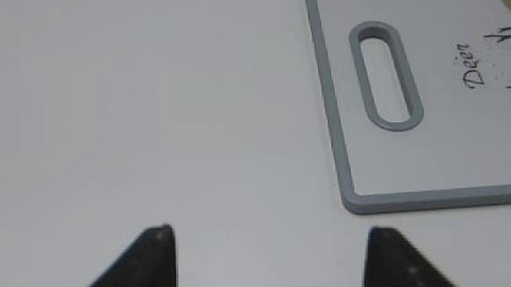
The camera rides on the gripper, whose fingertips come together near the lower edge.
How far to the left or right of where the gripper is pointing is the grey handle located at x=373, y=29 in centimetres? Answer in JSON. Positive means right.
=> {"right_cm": 8.8}
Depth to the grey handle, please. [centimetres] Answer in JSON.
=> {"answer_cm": 48.1}
